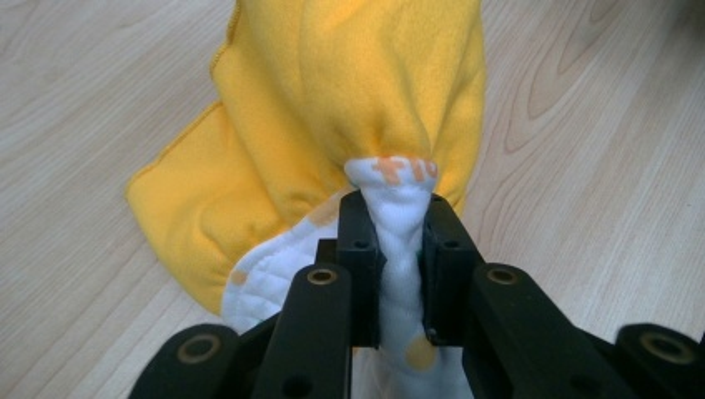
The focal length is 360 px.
Input: what depth is the spot at (549, 57) at
Report lengths in centimeters. Leave out the unit.
Output: 22.6
Input: What depth would a depth sensor at the camera report for the spot at (135, 210) (centimeters)? Leave out the unit.
Output: 16.4
Input: Is the spot at (471, 368) set back farther from the camera than the spot at (674, 230)?
Output: No.
Input: Please report the distance between the lens and the spot at (5, 271). Report lengths in centimeters. Leave out the unit.
Output: 17.0
Input: Determine whether the spot at (438, 291) is positioned farther from the camera than the spot at (586, 110).
Output: No.
Input: Report the point-to-point distance between the spot at (549, 57) and the spot at (586, 110). Report lengths in centimeters. Leave out the unit.
Output: 4.1
